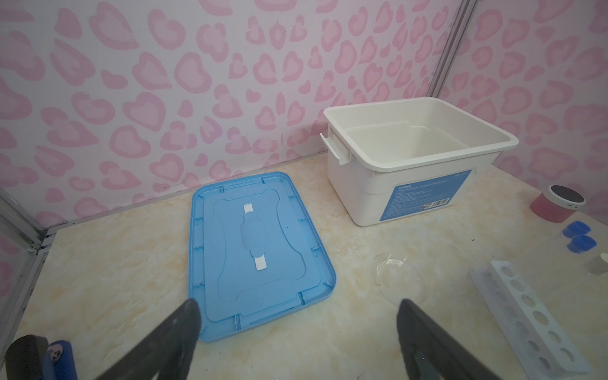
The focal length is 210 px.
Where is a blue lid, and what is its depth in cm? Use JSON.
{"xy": [260, 271], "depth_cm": 38.7}
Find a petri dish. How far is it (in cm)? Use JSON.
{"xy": [400, 282], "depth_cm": 37.9}
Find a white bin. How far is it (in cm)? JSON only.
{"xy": [410, 149], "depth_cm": 61.6}
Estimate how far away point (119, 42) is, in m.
0.373
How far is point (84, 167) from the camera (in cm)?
45.0
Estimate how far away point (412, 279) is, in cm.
38.5
